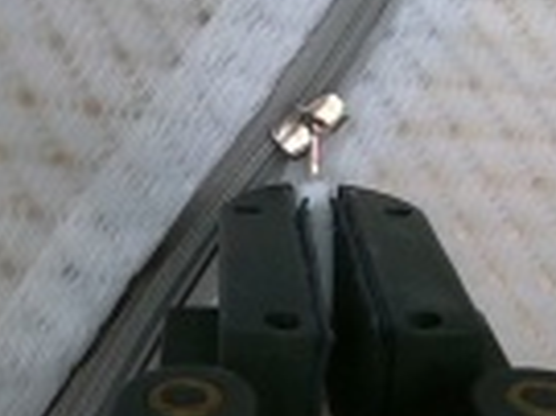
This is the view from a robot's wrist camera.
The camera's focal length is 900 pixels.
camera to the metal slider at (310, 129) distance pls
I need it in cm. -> 12.2
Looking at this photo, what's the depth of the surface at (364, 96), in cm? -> 12.4
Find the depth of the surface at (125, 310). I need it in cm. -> 11.5
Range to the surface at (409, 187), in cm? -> 12.3
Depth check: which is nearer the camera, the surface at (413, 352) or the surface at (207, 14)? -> surface at (413, 352)
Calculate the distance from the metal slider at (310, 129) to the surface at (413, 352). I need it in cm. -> 5.0
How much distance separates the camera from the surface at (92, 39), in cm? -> 12.0
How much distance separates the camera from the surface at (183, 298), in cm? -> 11.1
